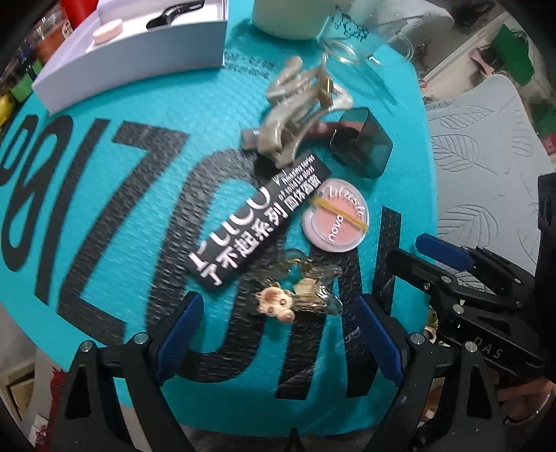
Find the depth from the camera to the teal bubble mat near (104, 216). Roughly 5in.
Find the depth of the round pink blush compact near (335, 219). Roughly 6in.
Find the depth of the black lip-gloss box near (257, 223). Roughly 5in.
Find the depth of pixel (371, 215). Roughly 7in.
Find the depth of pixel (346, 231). Roughly 6in.
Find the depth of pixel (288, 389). Roughly 5in.
